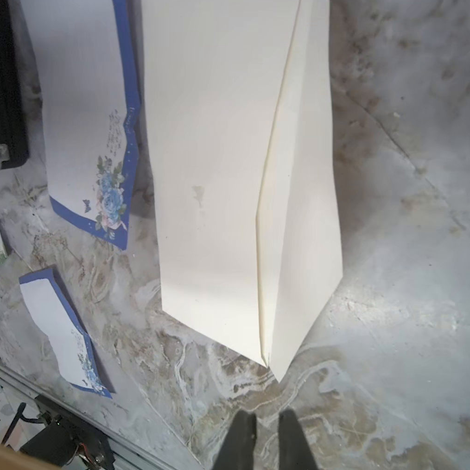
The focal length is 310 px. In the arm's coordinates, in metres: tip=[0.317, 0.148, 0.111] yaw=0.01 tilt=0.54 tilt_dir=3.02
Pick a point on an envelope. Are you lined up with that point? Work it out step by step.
Envelope: pixel (237, 97)
Spot straight below the gripper: (361, 283)
Error right in the image ~ -0.079 m
Error up in the image ~ 0.090 m
Image right, in the arm's axes = (cos(yaw), sin(yaw)) = (cos(0.01), sin(0.01)) = (1.000, 0.010)
Image up, in the arm's axes = (-sin(yaw), cos(yaw)) = (-0.010, 1.000)
Move = error right * image right + error up * image up = -0.079 * (1.000, 0.010) + 0.090 * (-0.010, 1.000) = (-0.080, 0.089) m
Goal = tip + move = (0.317, 0.148) + (-0.080, 0.089) = (0.237, 0.237) m
Distance to move = sqrt((-0.080)**2 + 0.089**2) = 0.120 m
Lined up (within 0.02 m)? 0.120 >= 0.02, so no
